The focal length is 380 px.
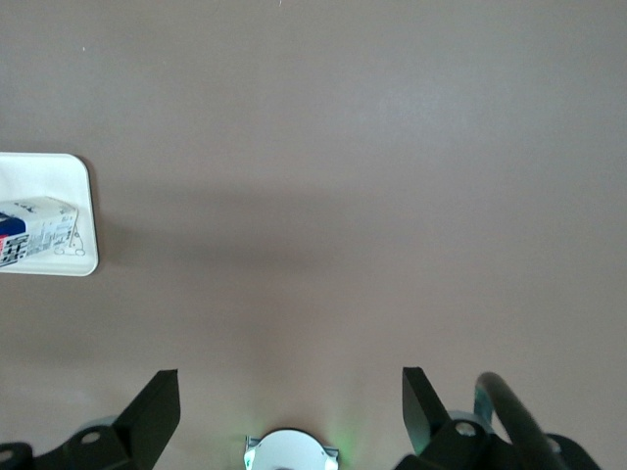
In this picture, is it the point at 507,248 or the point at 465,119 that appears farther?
the point at 507,248

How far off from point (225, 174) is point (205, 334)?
0.302m

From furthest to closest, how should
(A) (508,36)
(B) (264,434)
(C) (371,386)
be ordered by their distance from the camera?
(B) (264,434) → (C) (371,386) → (A) (508,36)

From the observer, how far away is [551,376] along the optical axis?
66.5 centimetres

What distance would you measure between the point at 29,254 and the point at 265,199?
1.265 feet

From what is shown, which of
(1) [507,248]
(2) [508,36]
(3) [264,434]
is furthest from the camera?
(3) [264,434]

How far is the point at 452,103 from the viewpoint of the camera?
22.54 inches

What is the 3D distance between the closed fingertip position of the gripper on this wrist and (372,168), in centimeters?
48.5

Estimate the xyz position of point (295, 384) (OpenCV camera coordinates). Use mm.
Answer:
(-39, 280, 717)

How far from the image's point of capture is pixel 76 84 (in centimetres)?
61.9

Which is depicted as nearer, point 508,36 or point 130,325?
point 508,36

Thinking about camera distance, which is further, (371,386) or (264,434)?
(264,434)

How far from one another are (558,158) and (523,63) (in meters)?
0.153

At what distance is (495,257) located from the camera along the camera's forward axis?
0.623 m

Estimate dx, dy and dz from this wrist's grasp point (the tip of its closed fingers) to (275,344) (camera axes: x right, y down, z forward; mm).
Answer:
(-63, 139, 536)

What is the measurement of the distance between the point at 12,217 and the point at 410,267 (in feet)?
2.027

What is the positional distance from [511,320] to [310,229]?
38.0 cm

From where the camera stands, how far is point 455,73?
1.844ft

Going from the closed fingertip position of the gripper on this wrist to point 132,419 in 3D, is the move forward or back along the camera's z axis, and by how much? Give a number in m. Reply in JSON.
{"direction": "back", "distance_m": 0.050}

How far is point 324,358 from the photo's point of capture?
69.8 cm

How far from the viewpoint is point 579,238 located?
23.73 inches

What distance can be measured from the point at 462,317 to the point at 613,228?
27.2 centimetres

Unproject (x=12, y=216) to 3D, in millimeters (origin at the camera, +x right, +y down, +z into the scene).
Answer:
(-448, -29, 553)

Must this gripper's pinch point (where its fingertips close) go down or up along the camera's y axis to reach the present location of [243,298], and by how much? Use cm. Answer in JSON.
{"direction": "down", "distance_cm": 5.1}

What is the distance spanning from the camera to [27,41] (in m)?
0.610

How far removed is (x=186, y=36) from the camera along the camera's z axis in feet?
1.921

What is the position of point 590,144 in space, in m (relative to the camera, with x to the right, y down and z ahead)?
(0.415, -0.140, 0.568)
